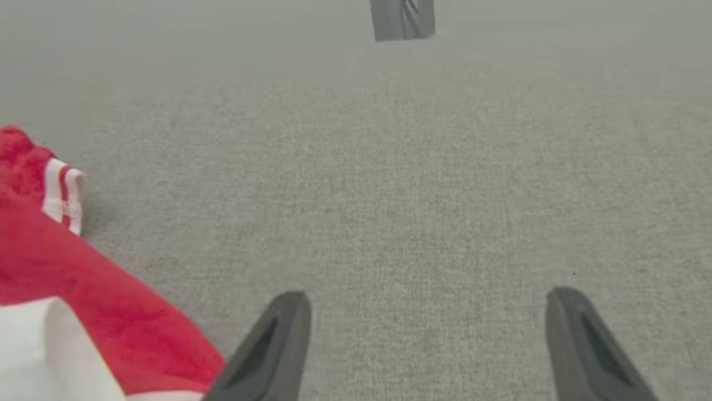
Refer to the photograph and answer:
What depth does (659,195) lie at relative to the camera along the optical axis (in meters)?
0.22

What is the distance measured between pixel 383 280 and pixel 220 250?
67 mm

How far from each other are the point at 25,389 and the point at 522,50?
0.988 ft

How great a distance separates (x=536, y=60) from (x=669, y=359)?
216mm

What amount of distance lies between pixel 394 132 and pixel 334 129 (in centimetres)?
3.0

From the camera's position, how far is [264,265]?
0.22 m

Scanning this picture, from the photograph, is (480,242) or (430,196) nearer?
(480,242)

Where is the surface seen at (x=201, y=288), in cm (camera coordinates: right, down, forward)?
(-5.4, 3.1, 21.5)

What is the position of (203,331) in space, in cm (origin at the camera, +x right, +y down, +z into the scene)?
(-5.0, 4.3, 19.8)

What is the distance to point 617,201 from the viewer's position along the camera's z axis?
0.717ft

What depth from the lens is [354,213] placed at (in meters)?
0.23

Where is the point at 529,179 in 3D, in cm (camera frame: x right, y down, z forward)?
(7.1, -0.9, 23.7)

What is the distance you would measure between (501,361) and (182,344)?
92mm

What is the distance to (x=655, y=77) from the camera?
0.978 feet

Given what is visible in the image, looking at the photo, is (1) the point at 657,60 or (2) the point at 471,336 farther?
(1) the point at 657,60

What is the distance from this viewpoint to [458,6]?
66.1 cm

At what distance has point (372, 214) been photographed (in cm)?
23.3

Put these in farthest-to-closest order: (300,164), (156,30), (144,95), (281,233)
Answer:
(156,30), (144,95), (300,164), (281,233)

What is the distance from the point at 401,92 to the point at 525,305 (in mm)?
165

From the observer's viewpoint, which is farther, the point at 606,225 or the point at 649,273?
the point at 606,225

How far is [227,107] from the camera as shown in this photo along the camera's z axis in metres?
0.33

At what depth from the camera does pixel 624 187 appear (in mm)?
225

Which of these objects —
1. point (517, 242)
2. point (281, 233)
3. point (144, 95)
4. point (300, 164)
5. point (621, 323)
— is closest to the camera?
point (621, 323)
